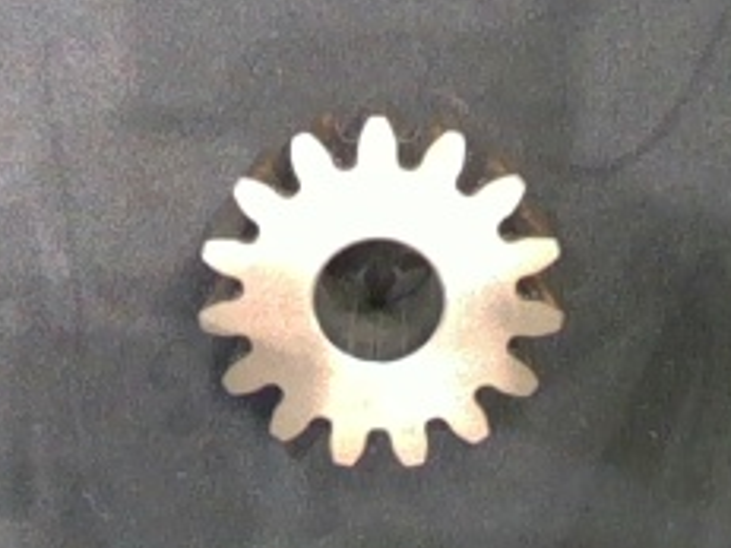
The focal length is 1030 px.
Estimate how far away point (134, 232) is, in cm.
14.4
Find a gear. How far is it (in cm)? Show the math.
Pixel: (381, 216)
Edges: (381, 118), (381, 429)
Span in pixels = 429 - 118 = 311 px
Actual span ≈ 3.9 cm
Distance = focal length · actual span / span in pixels = 1030 · 3.9 / 311 = 12.9 cm
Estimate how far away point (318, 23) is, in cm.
13.3
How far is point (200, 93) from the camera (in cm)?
13.7
